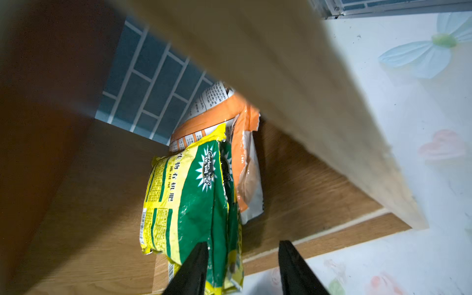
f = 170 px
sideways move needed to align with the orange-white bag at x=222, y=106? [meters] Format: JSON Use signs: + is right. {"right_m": -0.015}
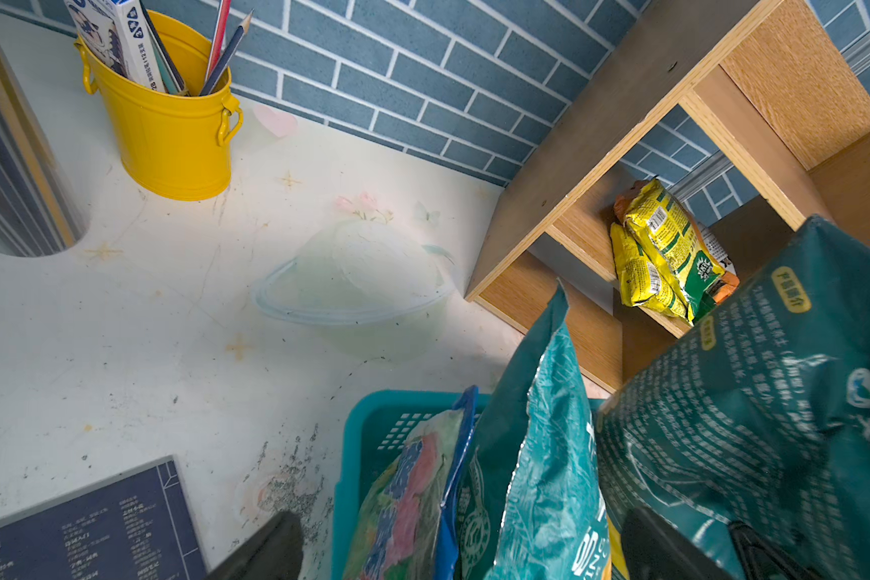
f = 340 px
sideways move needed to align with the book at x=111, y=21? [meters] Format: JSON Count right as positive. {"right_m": -0.233}
